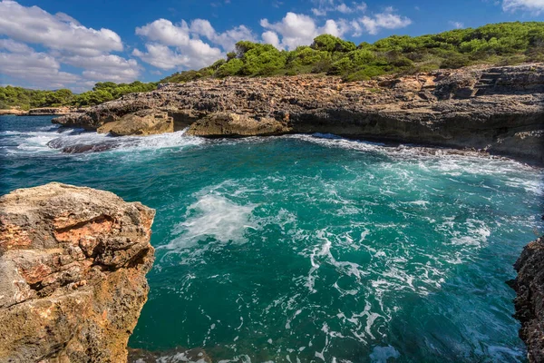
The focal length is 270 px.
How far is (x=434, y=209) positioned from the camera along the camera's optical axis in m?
11.4

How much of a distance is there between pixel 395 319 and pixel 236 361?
12.1 ft

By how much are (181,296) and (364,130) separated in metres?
21.7

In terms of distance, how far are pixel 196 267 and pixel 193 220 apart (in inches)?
123

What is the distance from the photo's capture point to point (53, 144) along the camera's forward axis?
25672mm

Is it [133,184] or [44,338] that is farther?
[133,184]

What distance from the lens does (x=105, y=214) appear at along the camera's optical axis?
4.45 meters

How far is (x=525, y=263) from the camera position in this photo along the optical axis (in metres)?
6.09

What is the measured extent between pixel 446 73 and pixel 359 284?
2620 cm

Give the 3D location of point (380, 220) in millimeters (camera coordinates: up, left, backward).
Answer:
(-1543, -4239, -10609)

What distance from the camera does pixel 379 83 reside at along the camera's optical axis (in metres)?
28.6

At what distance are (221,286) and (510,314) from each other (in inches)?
274

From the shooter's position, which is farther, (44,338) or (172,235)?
(172,235)

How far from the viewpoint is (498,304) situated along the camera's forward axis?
21.6 feet

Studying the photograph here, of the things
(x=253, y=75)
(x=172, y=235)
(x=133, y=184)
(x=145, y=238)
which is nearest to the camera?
(x=145, y=238)

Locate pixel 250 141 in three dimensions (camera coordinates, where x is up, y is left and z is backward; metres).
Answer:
(3.75, 1.98, -25.19)

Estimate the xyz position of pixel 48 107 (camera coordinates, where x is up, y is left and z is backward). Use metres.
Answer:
(21.77, 65.83, -79.88)

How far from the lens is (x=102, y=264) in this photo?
4402 mm

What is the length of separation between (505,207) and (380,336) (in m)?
9.53

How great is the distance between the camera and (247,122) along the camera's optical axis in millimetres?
26844

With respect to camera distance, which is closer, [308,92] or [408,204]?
[408,204]

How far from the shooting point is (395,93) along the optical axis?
25.2 m

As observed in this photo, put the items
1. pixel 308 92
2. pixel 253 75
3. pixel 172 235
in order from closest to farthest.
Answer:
pixel 172 235 → pixel 308 92 → pixel 253 75
